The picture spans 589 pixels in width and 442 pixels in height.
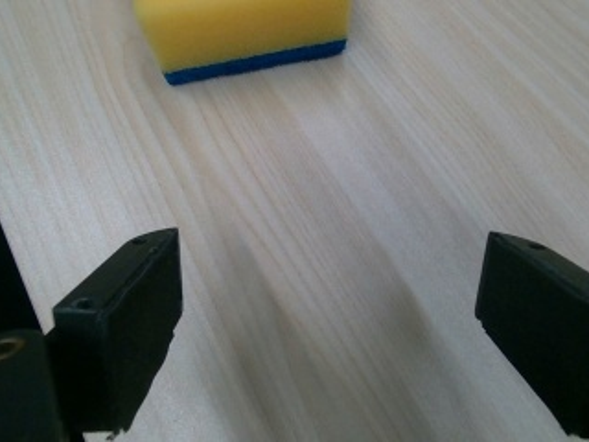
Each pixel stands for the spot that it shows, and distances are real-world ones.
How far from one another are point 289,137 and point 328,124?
0.59 inches

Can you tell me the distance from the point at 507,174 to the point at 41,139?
0.549 feet

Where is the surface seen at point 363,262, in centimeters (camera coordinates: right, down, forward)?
(2.3, 1.4, 13.1)

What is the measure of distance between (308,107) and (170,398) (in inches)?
4.25

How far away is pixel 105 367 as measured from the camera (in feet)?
0.207

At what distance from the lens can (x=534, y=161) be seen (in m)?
0.140

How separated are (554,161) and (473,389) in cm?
8.3

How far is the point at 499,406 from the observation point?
11.8cm

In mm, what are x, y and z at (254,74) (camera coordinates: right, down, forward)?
(-15, -56, 152)

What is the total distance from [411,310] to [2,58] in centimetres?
18.0

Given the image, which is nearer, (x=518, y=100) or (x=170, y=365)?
(x=170, y=365)

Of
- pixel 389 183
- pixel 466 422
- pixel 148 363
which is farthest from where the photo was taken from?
pixel 389 183

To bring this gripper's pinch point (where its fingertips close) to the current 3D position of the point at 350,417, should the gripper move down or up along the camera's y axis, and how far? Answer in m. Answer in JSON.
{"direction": "down", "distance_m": 0.050}

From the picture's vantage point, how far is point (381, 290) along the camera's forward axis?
12.8cm

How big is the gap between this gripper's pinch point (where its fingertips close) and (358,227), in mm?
27

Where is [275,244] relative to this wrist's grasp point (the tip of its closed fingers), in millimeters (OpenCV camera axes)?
(-14, -1, 20)

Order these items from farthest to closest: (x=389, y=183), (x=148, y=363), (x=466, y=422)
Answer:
(x=389, y=183)
(x=466, y=422)
(x=148, y=363)

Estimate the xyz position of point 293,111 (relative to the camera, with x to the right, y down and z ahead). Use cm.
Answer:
(0.0, -4.0, 14.7)

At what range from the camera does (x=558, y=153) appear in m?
0.141

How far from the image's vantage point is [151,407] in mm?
119

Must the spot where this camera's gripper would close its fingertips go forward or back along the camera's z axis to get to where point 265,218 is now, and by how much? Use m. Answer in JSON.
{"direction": "forward", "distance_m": 0.023}

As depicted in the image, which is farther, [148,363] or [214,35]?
[214,35]

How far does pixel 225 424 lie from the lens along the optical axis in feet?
0.385

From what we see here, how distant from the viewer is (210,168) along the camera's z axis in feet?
0.462

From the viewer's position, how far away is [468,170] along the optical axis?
0.458 feet

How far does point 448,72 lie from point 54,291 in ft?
0.522

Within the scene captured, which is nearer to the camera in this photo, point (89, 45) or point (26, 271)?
point (26, 271)
